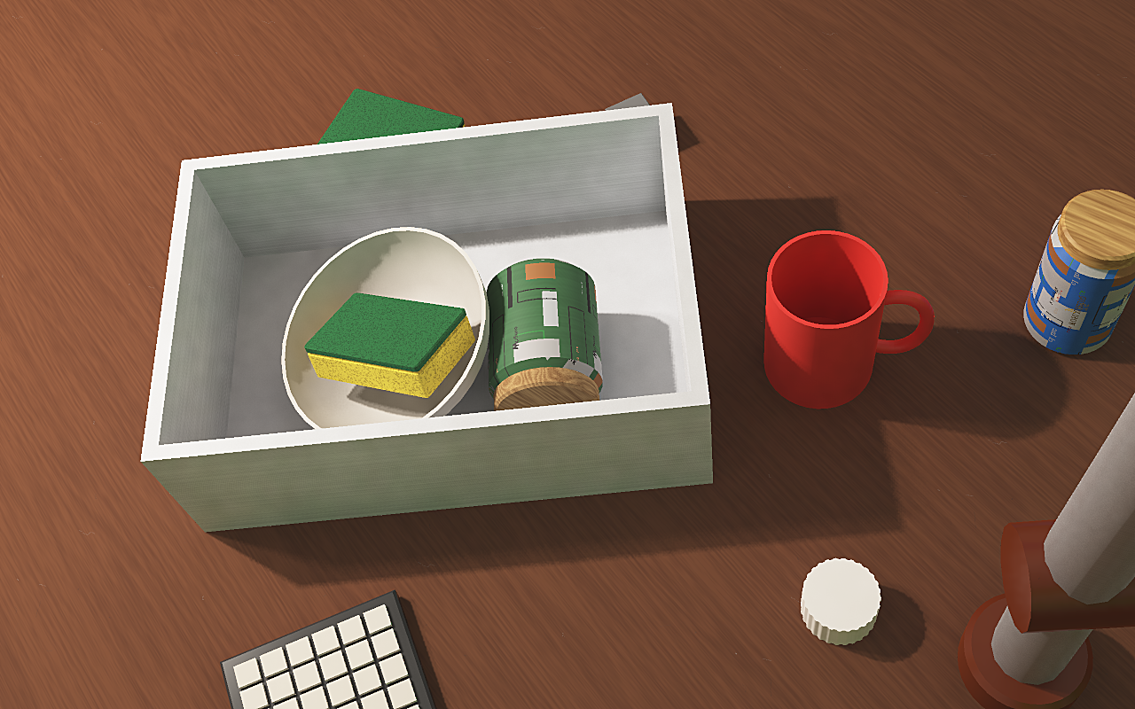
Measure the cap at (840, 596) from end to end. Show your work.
Real span ≈ 5.5 cm
Endpoints: (831, 643), (848, 560)
Apparent span = sqrt((848 - 831)^2 + (643 - 560)^2) = 85 px
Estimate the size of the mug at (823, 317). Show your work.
Real span ≈ 10.9 cm
Endpoints: (769, 263), (872, 366)
Apparent span = sqrt((872 - 769)^2 + (366 - 263)^2) = 146 px
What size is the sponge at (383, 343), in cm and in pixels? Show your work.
Real span ≈ 11.4 cm
Endpoints: (316, 334), (462, 355)
Apparent span = sqrt((462 - 316)^2 + (355 - 334)^2) = 148 px
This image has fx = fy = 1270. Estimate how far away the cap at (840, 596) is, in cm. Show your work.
Depth = focal length * real span / apparent span = 1270 * 5.5 / 85 = 82.2 cm
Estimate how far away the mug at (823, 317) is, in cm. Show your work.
Depth = focal length * real span / apparent span = 1270 * 10.9 / 146 = 94.8 cm
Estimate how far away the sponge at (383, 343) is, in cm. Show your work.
Depth = focal length * real span / apparent span = 1270 * 11.4 / 148 = 97.8 cm
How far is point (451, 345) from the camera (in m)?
0.93
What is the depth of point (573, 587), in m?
0.89
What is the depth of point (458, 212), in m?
1.04
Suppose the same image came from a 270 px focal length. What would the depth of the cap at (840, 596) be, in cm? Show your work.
Depth = focal length * real span / apparent span = 270 * 5.5 / 85 = 17.5 cm
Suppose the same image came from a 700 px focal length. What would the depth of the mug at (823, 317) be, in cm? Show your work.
Depth = focal length * real span / apparent span = 700 * 10.9 / 146 = 52.3 cm
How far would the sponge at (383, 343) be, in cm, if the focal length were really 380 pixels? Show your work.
Depth = focal length * real span / apparent span = 380 * 11.4 / 148 = 29.3 cm
